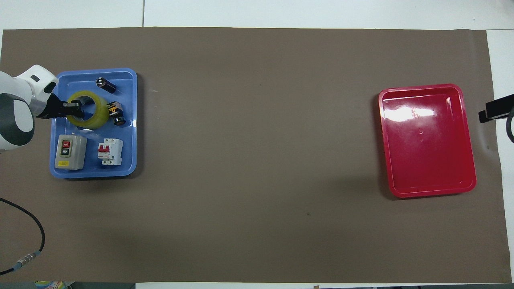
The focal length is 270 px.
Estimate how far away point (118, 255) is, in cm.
81.1
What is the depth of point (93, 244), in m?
0.816
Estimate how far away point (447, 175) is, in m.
0.843
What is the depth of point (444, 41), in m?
0.889
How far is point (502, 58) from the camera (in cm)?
88.1
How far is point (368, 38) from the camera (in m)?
0.889
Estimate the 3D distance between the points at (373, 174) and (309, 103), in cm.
29.2
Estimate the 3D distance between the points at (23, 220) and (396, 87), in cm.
122.2
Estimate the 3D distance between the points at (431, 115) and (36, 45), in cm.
129.3
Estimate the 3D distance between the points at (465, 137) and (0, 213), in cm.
142.7
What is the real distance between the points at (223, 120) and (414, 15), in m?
0.719
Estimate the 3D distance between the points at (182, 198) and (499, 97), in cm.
104.7
